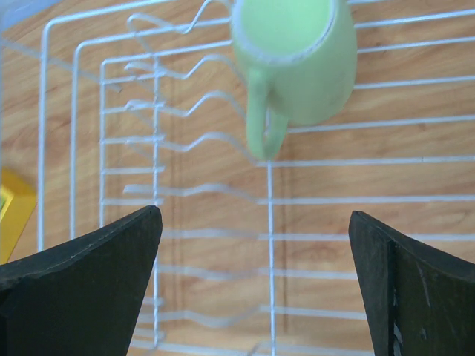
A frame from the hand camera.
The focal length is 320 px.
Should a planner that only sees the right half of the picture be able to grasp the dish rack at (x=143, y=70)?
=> no
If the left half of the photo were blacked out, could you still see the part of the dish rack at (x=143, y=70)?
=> no
